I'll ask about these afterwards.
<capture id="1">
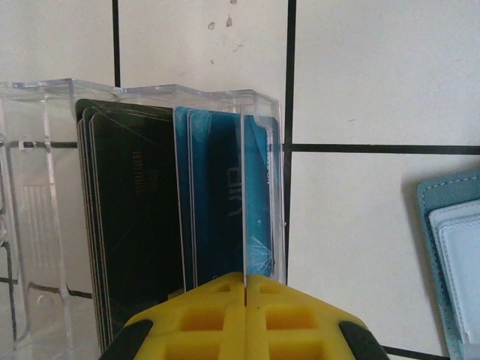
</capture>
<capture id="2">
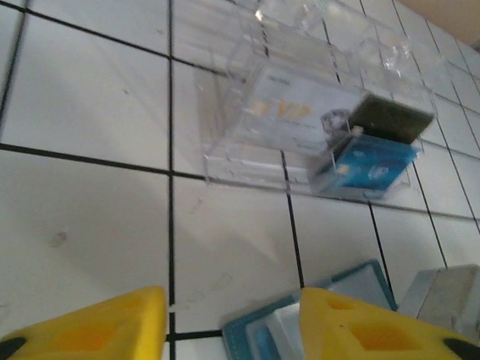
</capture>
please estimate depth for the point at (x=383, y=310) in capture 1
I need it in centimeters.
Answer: Depth: 14.5 cm.
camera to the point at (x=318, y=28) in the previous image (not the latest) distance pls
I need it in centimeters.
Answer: That's 13.9 cm.
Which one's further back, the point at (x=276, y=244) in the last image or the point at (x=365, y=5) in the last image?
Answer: My answer is the point at (x=365, y=5) in the last image.
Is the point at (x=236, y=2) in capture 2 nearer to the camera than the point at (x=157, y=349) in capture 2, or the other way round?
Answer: The closer one is the point at (x=157, y=349) in capture 2.
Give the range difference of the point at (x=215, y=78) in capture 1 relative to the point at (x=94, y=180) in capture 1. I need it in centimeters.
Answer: Roughly 6.1 cm farther from the camera.
